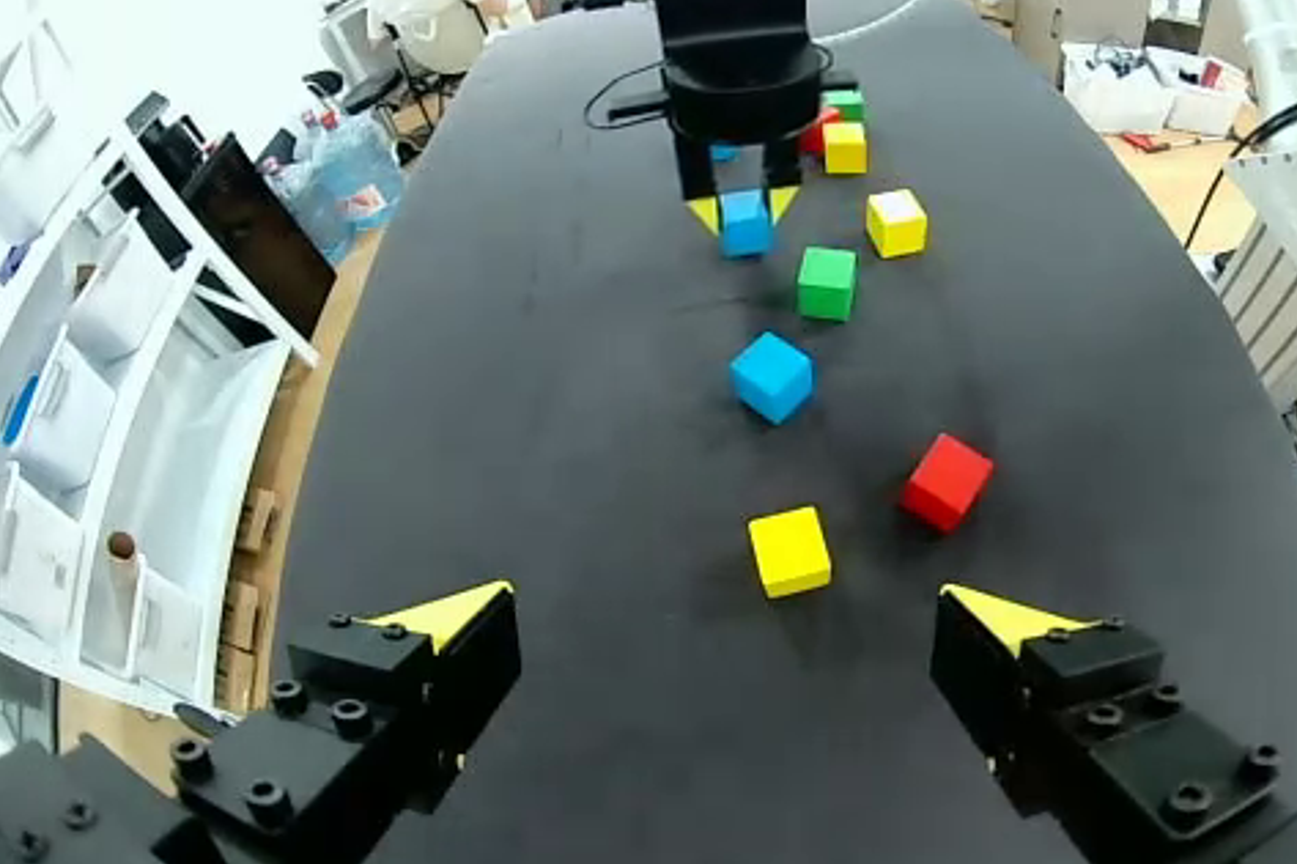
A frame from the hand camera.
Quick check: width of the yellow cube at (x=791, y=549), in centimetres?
around 3.2 centimetres

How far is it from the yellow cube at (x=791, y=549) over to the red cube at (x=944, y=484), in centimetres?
around 7.6 centimetres

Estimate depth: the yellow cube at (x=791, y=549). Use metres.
around 0.242 metres

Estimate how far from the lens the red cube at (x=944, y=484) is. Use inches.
around 9.7 inches

